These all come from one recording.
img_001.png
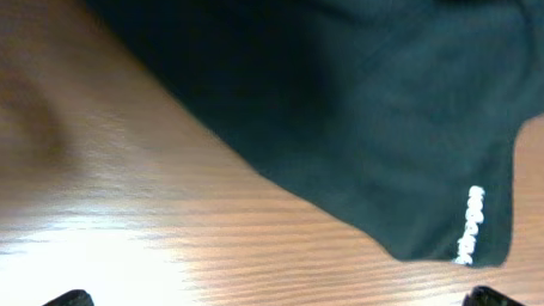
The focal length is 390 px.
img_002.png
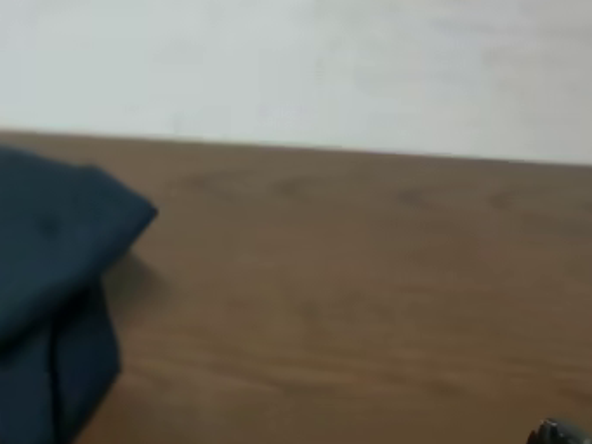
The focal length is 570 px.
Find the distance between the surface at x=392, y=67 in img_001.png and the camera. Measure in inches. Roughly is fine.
7 inches.

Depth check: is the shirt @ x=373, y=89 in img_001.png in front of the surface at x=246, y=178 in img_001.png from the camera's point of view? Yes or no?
No.

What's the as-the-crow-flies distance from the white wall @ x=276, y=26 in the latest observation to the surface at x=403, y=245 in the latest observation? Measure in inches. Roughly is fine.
10 inches.

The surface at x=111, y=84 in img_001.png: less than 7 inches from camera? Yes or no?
Yes.

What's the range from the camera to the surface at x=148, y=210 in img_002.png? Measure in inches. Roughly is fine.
12 inches.

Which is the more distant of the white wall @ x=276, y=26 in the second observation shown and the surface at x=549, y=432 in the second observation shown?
The white wall @ x=276, y=26 in the second observation shown.

